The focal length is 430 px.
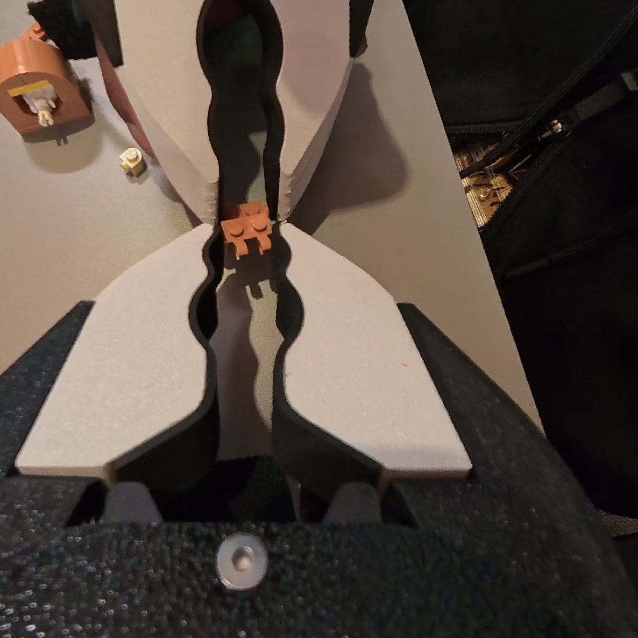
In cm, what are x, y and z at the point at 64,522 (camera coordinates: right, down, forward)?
(-3.3, 2.6, 5.5)

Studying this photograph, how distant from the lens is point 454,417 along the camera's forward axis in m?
0.077

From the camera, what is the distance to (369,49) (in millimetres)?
195

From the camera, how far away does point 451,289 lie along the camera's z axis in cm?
17.8

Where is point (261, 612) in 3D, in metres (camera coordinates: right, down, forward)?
(-0.007, 0.030, 0.049)

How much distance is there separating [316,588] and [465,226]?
6.29 inches

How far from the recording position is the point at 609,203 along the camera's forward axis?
0.201 metres

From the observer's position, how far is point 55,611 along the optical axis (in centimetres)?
4.5

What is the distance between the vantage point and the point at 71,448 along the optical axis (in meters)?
0.062

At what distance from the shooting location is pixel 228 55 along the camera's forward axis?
0.604 ft

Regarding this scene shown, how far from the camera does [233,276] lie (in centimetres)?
16.6

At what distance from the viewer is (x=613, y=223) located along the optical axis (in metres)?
0.201

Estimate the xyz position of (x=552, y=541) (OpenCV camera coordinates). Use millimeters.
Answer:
(28, 27, 64)
